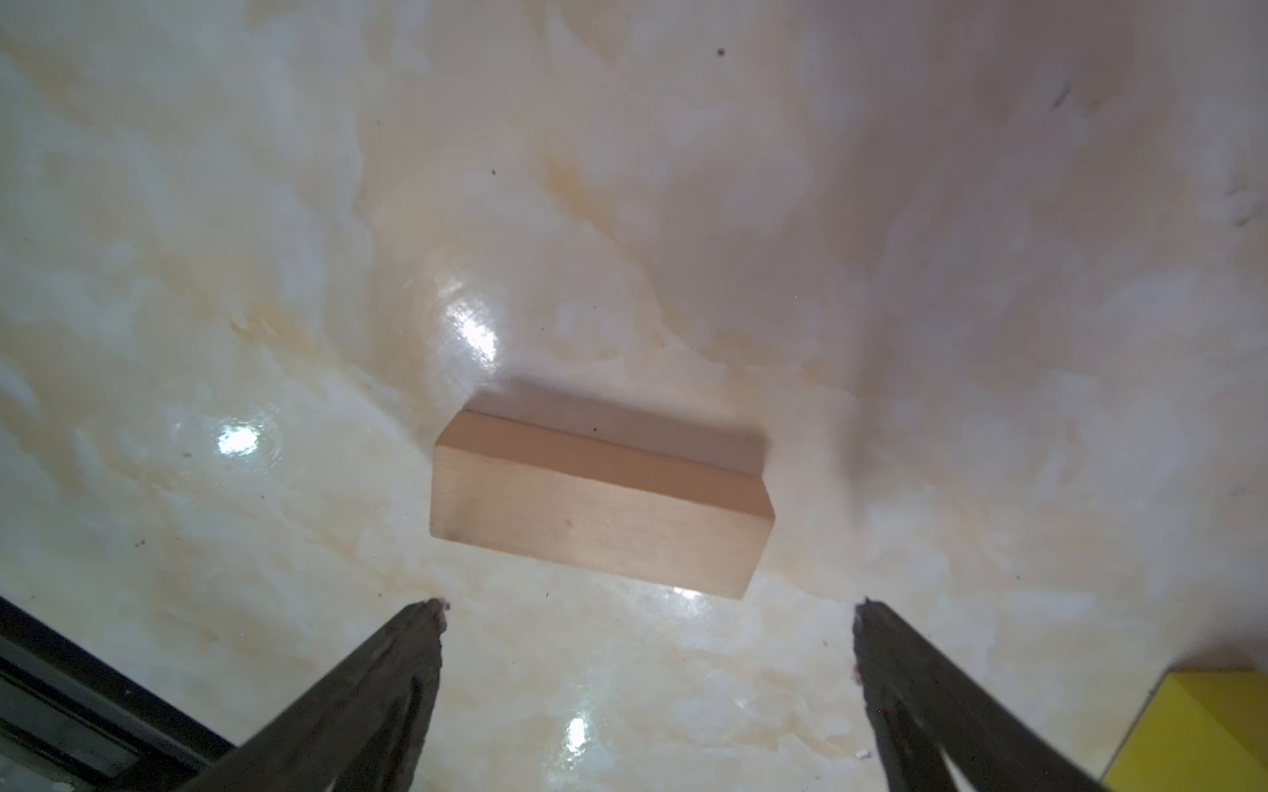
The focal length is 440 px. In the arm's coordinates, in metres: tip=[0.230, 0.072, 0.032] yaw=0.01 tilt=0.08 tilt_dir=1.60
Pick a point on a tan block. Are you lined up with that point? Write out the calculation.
Tan block: pixel (603, 507)
Going straight down, the gripper lands at: (638, 592)
Error right in the image ≈ -0.008 m
Error up in the image ≈ 0.023 m
Image right, in the arm's axes = (cos(yaw), sin(yaw)) = (cos(0.01), sin(0.01)) = (1.000, 0.010)
Image up, in the arm's axes = (-sin(yaw), cos(yaw)) = (-0.010, 1.000)
Move = error right × image right + error up × image up = -0.008 × (1.000, 0.010) + 0.023 × (-0.010, 1.000) = (-0.008, 0.023) m
New position = tip + move = (0.230, 0.072) + (-0.008, 0.023) = (0.222, 0.095) m
Distance to move = √((-0.008)² + 0.023²) = 0.024 m
Lined up (within 0.02 m)? 0.024 ≥ 0.02, so no
